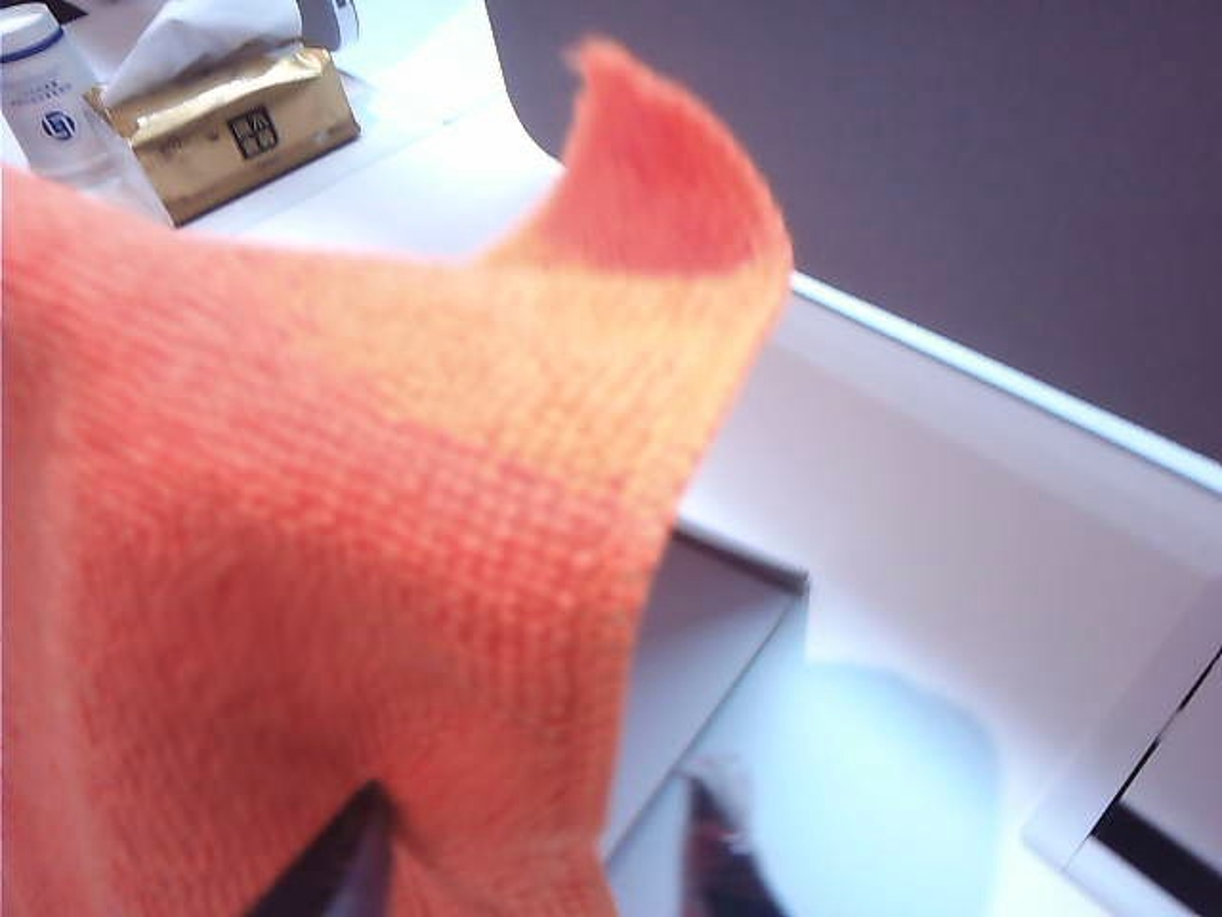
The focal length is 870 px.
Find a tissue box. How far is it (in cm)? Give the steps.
Pixel: (214, 134)
Endpoints: (136, 157), (331, 60)
Size in pixels = sqrt((331 - 136)^2 + (157 - 60)^2) = 218 px
True size: about 13.0 cm
Depth = focal length * true size / size in pixels = 870 * 13.0 / 218 = 51.9 cm
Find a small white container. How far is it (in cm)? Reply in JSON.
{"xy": [44, 75], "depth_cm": 54.6}
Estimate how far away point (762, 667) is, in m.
0.290
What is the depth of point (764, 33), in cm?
32.5
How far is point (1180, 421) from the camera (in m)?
0.289
